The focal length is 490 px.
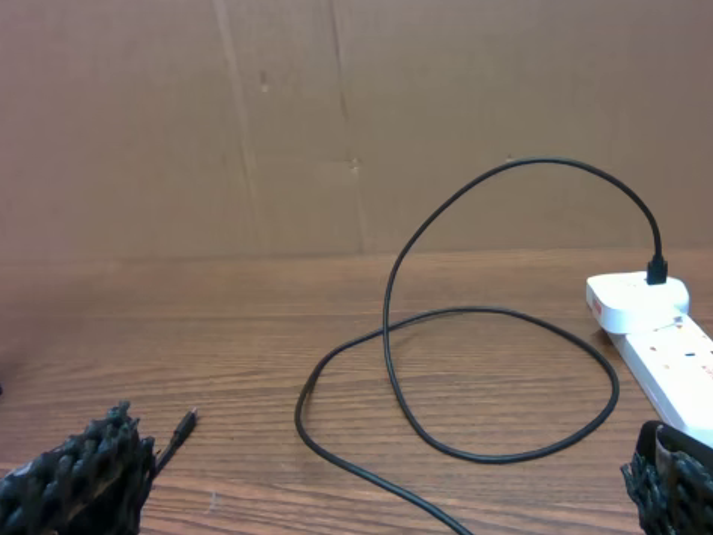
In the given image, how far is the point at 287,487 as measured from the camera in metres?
0.33

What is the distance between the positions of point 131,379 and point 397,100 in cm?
40.7

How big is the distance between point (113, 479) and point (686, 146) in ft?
2.01

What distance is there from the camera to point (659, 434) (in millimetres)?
83

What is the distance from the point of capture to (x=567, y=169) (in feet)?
1.82

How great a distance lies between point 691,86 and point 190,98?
0.59 meters

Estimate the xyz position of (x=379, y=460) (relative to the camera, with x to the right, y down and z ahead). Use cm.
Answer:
(1.6, 13.1, 33.3)

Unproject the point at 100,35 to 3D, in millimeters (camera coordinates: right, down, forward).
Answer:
(-320, -293, 638)

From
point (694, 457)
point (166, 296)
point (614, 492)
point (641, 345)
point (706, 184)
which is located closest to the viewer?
point (694, 457)

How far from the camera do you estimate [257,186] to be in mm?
665

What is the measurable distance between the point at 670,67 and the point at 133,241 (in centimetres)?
73.3

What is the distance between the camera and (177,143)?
67.0 centimetres

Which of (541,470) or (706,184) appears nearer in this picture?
(541,470)

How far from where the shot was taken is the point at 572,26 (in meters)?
0.49

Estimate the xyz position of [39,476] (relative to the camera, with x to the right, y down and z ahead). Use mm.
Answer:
(-44, 29, 72)

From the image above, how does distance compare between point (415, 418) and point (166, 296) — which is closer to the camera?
point (415, 418)

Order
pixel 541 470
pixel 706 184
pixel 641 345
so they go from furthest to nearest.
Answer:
pixel 706 184 → pixel 641 345 → pixel 541 470

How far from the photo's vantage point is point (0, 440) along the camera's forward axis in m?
0.42

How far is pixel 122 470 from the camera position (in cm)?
8.8

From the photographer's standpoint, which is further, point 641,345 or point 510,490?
point 641,345

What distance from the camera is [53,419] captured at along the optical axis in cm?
43.4

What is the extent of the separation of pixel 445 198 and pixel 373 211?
96 mm

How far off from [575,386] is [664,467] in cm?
31.1
